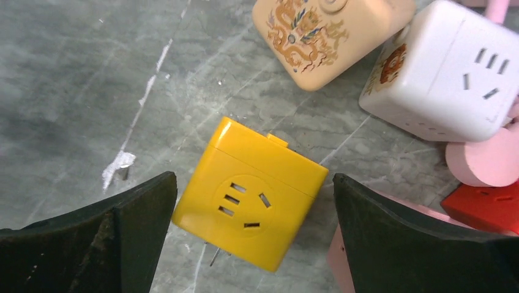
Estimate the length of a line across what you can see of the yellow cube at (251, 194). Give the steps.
Actual span ≈ 5.7 cm
Opposite edges: (197, 166), (302, 220)
Span in pixels = sqrt((302 - 197)^2 + (220 - 166)^2) = 118 px
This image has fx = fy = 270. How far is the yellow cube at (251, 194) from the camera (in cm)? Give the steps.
Depth = focal length * actual span / span in pixels = 270 * 5.7 / 118 = 13.0 cm
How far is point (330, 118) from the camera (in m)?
0.185
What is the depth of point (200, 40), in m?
0.182
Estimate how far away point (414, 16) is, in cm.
14.0
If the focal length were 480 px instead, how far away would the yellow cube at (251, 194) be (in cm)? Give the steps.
Depth = focal length * actual span / span in pixels = 480 * 5.7 / 118 = 23.2 cm
